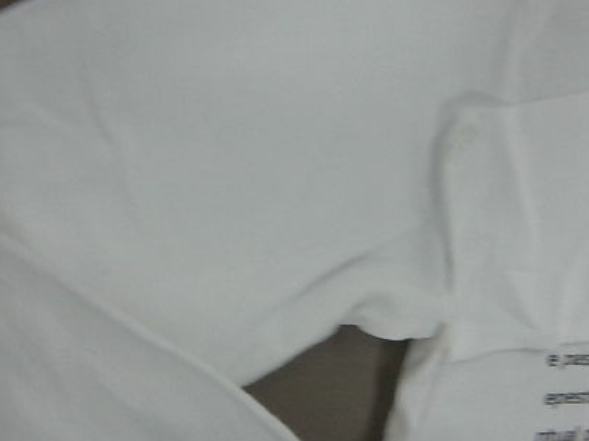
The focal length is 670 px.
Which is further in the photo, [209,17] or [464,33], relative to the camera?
[464,33]

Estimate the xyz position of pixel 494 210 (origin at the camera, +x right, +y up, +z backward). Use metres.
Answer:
(0.100, 0.005, -0.331)

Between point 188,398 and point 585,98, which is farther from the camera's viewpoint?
point 585,98

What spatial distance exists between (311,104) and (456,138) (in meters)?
0.076

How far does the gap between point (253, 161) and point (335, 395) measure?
0.394 ft

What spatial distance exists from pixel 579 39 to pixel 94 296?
262mm

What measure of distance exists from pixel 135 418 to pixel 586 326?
0.784 feet

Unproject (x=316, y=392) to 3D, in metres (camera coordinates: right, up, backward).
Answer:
(0.011, -0.081, -0.318)

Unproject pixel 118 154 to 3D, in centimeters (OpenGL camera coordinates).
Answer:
(-7.0, 2.6, -26.7)

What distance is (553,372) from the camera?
1.180 ft

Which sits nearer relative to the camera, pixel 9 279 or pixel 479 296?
pixel 9 279

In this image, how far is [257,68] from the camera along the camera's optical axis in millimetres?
281

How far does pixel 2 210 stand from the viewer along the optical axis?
25.7cm

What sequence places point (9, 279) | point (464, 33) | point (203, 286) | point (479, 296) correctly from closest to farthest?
point (9, 279) → point (203, 286) → point (464, 33) → point (479, 296)

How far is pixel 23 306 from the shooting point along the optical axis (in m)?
0.263

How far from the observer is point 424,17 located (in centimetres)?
30.3

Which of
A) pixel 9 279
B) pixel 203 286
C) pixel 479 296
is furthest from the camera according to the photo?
pixel 479 296

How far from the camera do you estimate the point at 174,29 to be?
0.874 ft

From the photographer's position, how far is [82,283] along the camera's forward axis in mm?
270

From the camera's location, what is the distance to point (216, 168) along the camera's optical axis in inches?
11.13

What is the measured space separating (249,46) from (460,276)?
0.152m

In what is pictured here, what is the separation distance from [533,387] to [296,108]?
19.9cm

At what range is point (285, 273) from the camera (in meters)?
0.302
